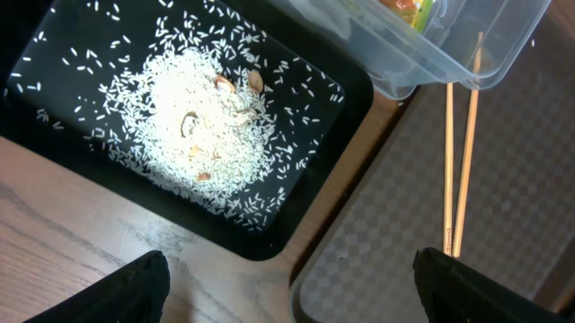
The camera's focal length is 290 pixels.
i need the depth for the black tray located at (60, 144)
approximately 238 millimeters

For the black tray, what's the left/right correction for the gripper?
left 188 millimeters

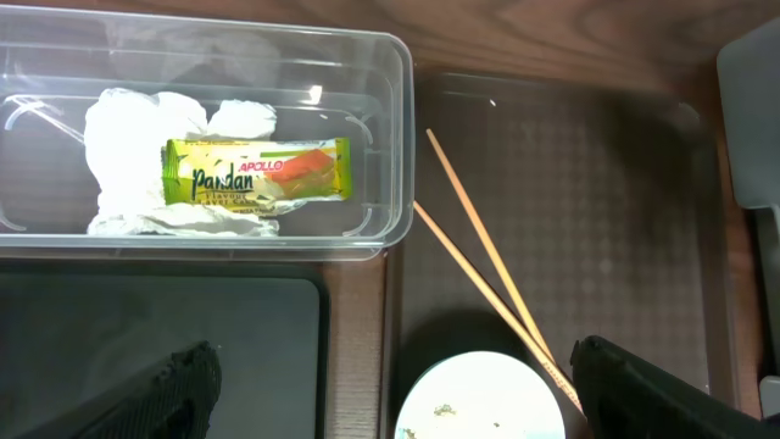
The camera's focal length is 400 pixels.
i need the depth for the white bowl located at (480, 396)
approximately 304 millimeters

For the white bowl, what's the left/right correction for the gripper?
right 68 millimeters

